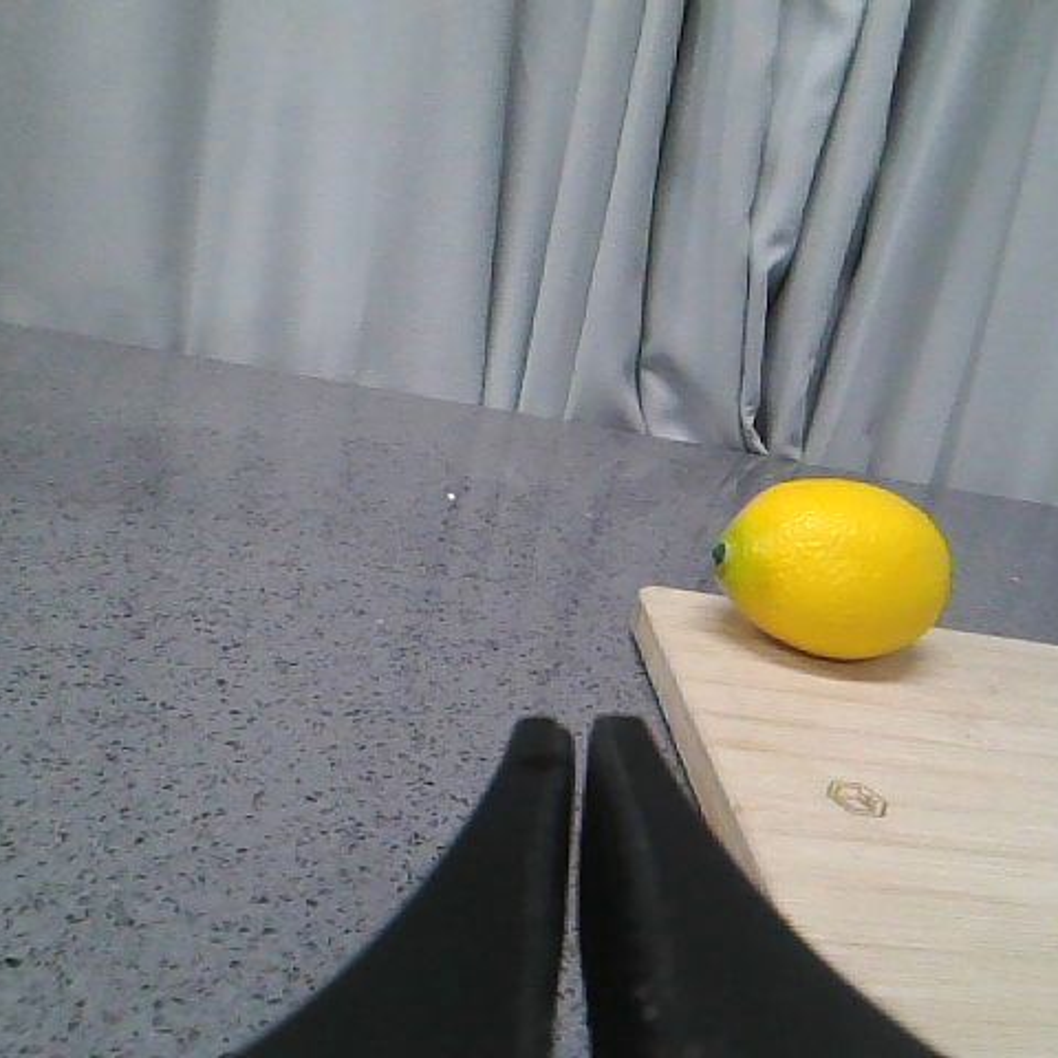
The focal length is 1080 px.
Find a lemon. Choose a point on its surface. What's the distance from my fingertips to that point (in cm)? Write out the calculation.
Where the fingertips would meet: at (579, 793), depth ~ 11.6 cm
Lemon: at (834, 563), depth ~ 36.8 cm
Forward = object depth - fingertip depth = 36.8 - 11.6 = 25.2 cm
Right of the fingertips ~ 8.5 cm
Down from the fingertips ~ -0.6 cm
Total distance = sqrt(forward**2 + right**2 + down**2) = sqrt(25.2**2 + 8.5**2 + (-0.6)**2) = 26.6 cm
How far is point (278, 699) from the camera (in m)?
0.333
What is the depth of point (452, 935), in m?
0.074
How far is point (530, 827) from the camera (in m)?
0.088
